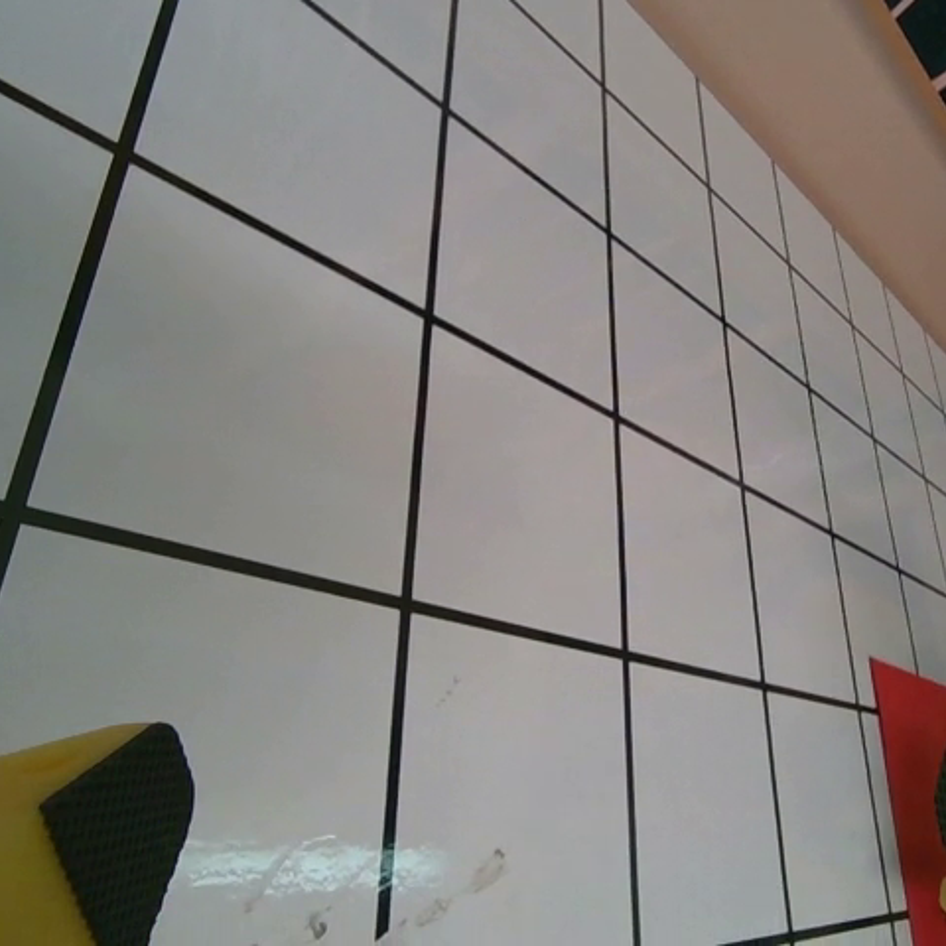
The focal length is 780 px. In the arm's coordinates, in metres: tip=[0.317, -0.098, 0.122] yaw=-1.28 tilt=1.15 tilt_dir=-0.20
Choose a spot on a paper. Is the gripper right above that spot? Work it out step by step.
Paper: pixel (911, 757)
Going straight down, the gripper lands at: (164, 806)
Offset right in the picture ≈ 0.419 m
Offset up in the picture ≈ 0.051 m
Picture right, in the arm's axes = (cos(yaw), sin(yaw)) = (cos(-1.28), sin(-1.28)) = (0.287, -0.958)
Picture up, in the arm's axes = (-sin(yaw), cos(yaw)) = (0.958, 0.287)
Move = offset right · picture right + offset up · picture up = 0.419 · (0.287, -0.958) + 0.051 · (0.958, 0.287) = (0.169, -0.387) m
New position = tip + move = (0.317, -0.098) + (0.169, -0.387) = (0.486, -0.485) m
Distance to move = √(0.169² + (-0.387)²) = 0.422 m
Lined up (within 0.02 m)? 0.422 ≥ 0.02, so no
